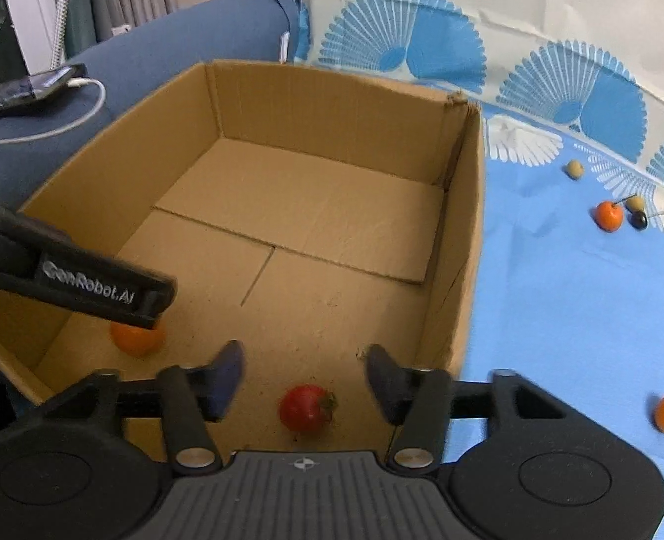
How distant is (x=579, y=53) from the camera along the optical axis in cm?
39.2

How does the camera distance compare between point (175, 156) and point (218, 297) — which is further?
point (175, 156)

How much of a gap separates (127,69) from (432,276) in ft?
1.193

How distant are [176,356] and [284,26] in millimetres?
528

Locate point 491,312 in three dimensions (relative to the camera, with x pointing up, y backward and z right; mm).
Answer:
(-37, -304, 141)

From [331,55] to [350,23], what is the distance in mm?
67

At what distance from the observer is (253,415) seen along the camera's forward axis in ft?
0.725

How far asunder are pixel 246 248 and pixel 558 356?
288 millimetres

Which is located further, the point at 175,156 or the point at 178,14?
the point at 178,14

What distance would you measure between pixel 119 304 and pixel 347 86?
27.5cm

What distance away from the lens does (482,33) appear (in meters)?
0.442

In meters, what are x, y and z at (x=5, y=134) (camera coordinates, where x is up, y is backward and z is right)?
(0.119, -0.212, -0.283)

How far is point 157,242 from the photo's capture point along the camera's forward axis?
0.307 meters

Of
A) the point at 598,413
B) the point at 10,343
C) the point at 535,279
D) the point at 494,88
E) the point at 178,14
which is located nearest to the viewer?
the point at 10,343

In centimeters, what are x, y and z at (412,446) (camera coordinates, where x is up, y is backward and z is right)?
(-3.3, -6.3, 1.5)

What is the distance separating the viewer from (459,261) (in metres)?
0.193

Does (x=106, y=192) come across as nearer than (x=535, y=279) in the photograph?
Yes

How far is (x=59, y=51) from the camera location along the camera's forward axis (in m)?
0.489

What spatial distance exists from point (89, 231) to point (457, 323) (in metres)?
0.281

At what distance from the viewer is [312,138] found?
1.215ft

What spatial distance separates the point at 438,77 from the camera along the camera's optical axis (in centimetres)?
51.3

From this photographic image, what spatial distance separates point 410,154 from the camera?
1.129 feet

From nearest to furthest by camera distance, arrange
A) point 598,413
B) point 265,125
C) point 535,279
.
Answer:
point 598,413 < point 535,279 < point 265,125
